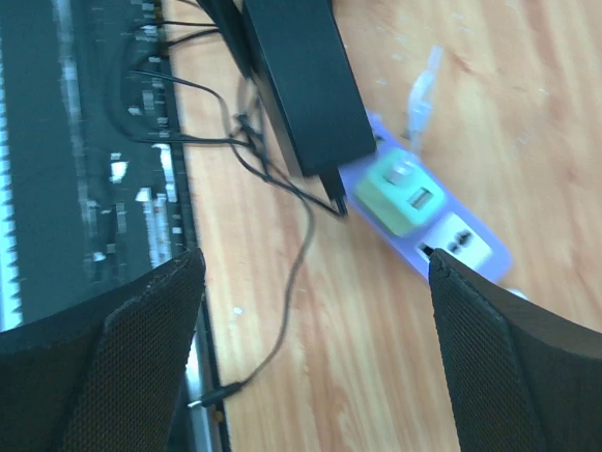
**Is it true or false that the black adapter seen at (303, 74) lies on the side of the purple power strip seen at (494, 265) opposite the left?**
False.

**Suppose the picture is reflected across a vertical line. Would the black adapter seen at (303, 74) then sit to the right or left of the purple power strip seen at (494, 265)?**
Right.

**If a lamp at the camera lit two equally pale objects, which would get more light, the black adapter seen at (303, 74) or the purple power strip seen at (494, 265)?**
The black adapter.

